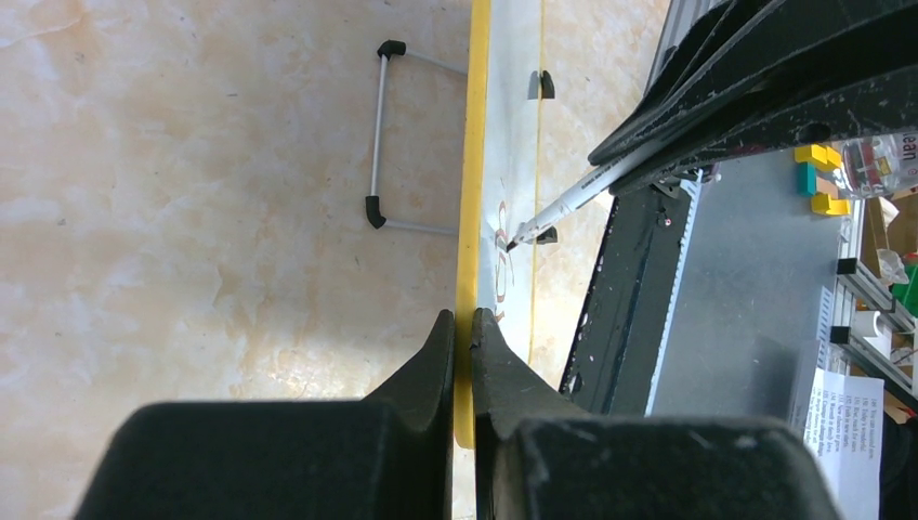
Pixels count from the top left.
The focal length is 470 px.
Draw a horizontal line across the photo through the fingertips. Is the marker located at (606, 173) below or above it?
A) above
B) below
A
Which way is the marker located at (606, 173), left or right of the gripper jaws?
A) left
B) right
B
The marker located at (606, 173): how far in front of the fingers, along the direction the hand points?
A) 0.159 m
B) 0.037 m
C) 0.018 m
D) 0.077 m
D
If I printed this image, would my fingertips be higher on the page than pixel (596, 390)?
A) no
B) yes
B
